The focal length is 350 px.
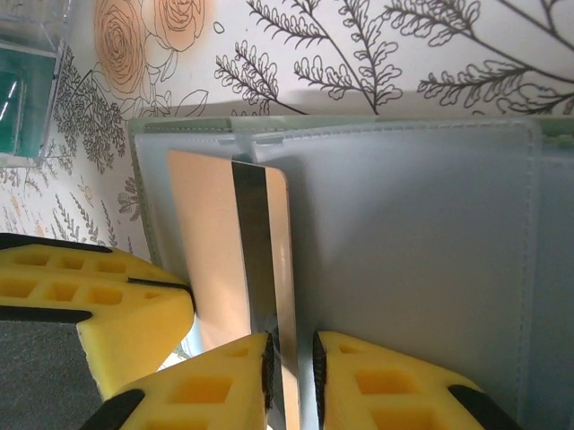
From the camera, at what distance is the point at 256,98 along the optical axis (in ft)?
0.31

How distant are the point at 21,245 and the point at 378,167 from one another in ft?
0.40

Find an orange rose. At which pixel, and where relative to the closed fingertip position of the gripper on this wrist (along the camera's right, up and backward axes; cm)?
(134, 36), offset (-5.7, 10.0, -3.1)

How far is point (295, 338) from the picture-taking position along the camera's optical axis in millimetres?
92

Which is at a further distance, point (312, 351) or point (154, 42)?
point (154, 42)

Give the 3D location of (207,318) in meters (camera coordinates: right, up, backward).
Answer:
(-0.030, -0.037, -0.126)

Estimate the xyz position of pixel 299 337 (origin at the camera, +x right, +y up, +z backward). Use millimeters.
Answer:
(3, -34, -97)

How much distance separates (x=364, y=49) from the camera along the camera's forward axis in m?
0.07

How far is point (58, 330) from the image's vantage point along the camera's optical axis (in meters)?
0.09

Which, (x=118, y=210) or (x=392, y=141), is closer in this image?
(x=392, y=141)

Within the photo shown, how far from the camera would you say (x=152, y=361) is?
0.372ft

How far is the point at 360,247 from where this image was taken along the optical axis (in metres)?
0.08

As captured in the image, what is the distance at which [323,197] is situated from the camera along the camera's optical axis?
0.08 metres

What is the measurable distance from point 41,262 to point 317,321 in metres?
0.10

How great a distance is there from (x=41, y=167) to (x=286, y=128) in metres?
0.22

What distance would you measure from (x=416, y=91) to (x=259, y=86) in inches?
1.68

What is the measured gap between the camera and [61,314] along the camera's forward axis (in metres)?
0.09
